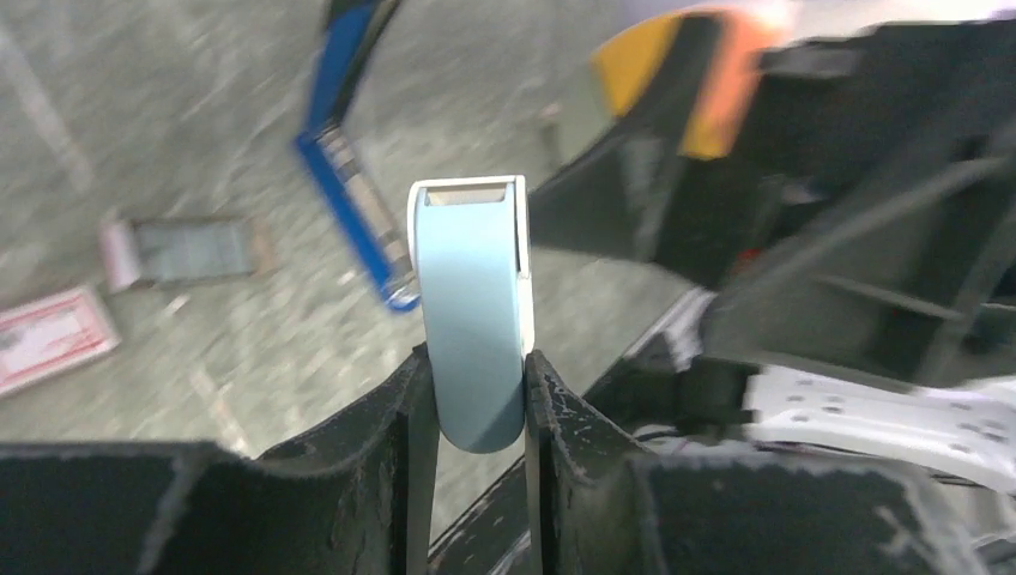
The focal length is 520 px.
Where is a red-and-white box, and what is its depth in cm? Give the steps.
Location: (58, 332)
Edge pixels: (35, 302), (62, 371)
Span in the image = √((62 - 35)² + (371 - 302)²) = 74 px
Real span ≈ 3.7 cm
Depth = focal length · real span / span in the image = 520 · 3.7 / 74 = 26.0 cm
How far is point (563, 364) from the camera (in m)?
0.54
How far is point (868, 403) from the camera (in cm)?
43.2
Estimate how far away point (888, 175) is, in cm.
12.9
